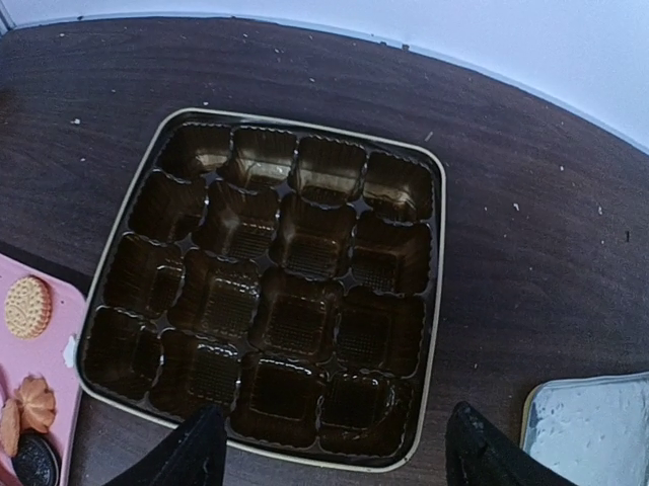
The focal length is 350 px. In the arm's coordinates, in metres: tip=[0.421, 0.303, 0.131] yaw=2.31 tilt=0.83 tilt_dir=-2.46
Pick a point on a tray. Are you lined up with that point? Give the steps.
Tray: pixel (267, 288)
Going straight down, the gripper lands at: (326, 408)
Error right in the image ≈ -0.031 m
Error up in the image ≈ 0.064 m
Image right, in the arm's axes = (cos(yaw), sin(yaw)) = (cos(2.31), sin(2.31)) = (-0.674, 0.739)
Image up, in the arm's axes = (-sin(yaw), cos(yaw)) = (-0.739, -0.674)
Move = error right * image right + error up * image up = -0.031 * (-0.674, 0.739) + 0.064 * (-0.739, -0.674) = (-0.026, -0.066) m
New position = tip + move = (0.421, 0.303) + (-0.026, -0.066) = (0.395, 0.237) m
Length of the move = sqrt((-0.026)^2 + (-0.066)^2) = 0.071 m
Lined up (within 0.02 m)? 0.071 >= 0.02, so no
